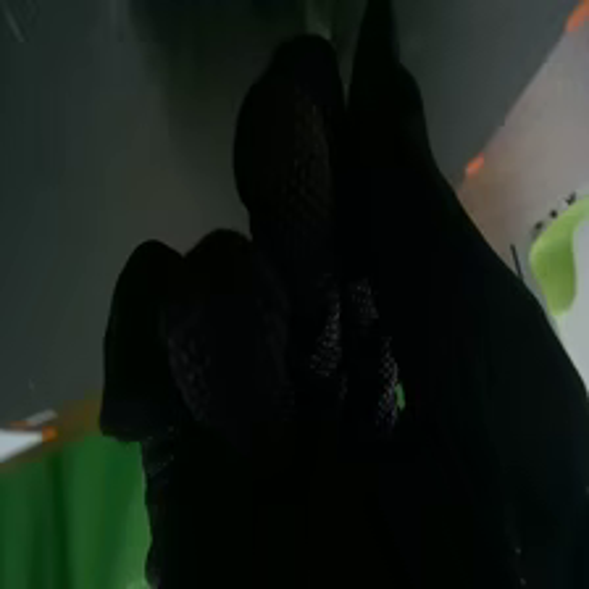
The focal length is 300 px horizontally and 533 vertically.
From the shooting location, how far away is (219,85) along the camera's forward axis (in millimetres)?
113

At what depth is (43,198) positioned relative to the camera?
121mm

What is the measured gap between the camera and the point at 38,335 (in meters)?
0.190

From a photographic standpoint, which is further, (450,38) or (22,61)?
(450,38)

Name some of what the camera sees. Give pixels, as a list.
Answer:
- green stem (398, 395)

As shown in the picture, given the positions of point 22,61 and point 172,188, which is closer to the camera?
point 22,61

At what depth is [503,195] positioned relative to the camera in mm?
297

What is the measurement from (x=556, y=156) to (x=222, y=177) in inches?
12.08

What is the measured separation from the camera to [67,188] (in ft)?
0.398

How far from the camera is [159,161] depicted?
0.128 metres

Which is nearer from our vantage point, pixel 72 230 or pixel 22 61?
pixel 22 61

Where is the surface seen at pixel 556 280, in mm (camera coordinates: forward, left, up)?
(2293, -2015, 55)

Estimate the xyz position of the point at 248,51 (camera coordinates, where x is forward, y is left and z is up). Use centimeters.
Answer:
(10.7, 1.8, 4.9)

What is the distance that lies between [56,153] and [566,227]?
3088 mm

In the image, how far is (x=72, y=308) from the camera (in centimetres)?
18.2

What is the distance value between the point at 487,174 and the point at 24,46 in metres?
0.292

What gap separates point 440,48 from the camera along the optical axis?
0.138m
